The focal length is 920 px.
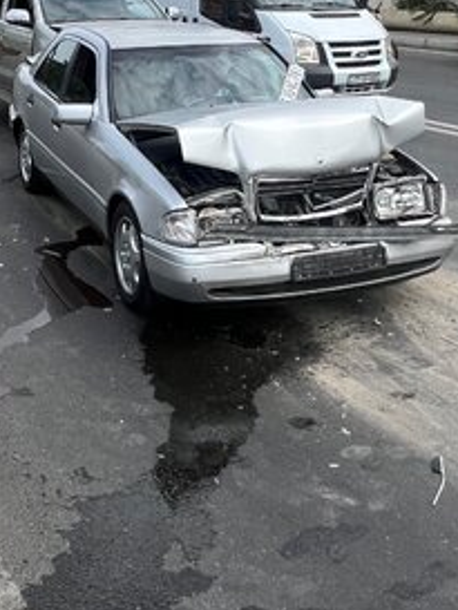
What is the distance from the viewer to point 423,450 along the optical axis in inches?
154

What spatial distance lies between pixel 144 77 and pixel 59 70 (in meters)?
1.16

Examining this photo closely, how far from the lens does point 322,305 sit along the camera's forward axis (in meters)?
5.32

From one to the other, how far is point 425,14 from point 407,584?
80.1 ft

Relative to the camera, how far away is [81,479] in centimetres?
365

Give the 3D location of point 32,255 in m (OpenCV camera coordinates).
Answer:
(-1.34, -0.33, 6.15)

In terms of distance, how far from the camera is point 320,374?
178 inches

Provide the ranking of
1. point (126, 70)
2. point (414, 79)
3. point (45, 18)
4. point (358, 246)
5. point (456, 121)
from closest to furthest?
point (358, 246) → point (126, 70) → point (45, 18) → point (456, 121) → point (414, 79)

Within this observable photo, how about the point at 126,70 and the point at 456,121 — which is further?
the point at 456,121

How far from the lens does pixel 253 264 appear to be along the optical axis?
4.47 meters

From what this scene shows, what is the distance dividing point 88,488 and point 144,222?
165 cm

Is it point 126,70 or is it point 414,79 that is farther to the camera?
point 414,79

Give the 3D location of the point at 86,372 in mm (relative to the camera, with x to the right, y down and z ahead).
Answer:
(-703, 323, 4522)

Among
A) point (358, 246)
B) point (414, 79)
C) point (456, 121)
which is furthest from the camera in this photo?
point (414, 79)

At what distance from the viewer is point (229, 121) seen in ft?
15.2

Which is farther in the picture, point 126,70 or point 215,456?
point 126,70

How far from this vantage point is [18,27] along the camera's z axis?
953 cm

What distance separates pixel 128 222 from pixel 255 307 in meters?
0.85

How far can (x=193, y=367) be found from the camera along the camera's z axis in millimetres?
4560

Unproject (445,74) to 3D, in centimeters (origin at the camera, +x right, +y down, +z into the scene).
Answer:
(390, -415, 1642)

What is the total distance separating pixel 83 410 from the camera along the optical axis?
4165 mm

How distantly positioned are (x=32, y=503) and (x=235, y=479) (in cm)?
79

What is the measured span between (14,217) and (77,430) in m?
3.40
